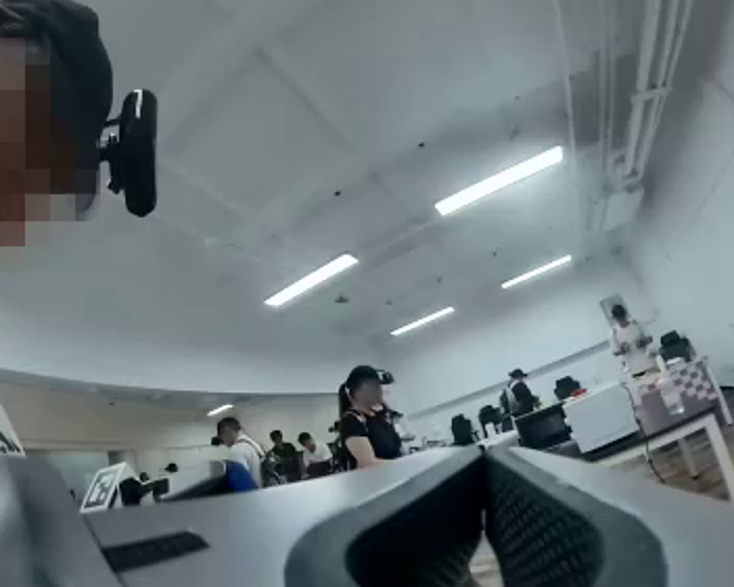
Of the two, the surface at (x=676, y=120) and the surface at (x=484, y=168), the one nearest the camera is the surface at (x=676, y=120).
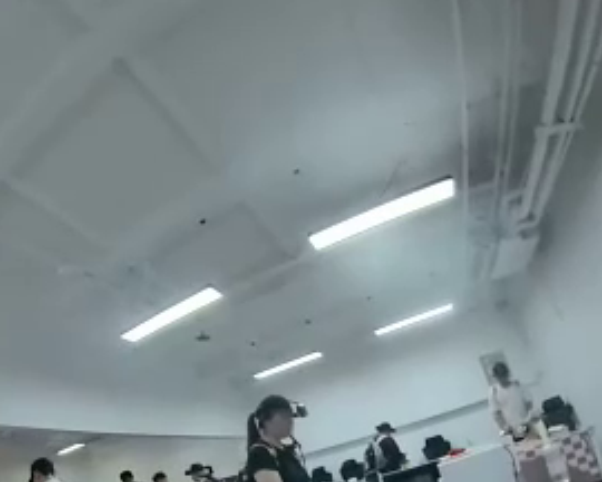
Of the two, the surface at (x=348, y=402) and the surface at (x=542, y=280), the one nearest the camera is the surface at (x=542, y=280).
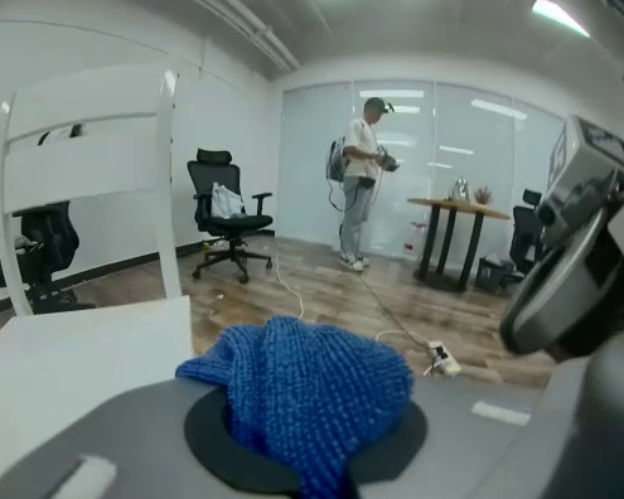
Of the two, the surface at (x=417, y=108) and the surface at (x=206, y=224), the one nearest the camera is the surface at (x=206, y=224).
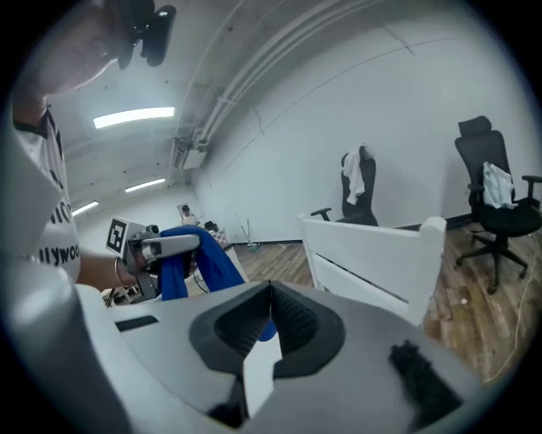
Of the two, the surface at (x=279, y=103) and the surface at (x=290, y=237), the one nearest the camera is the surface at (x=279, y=103).
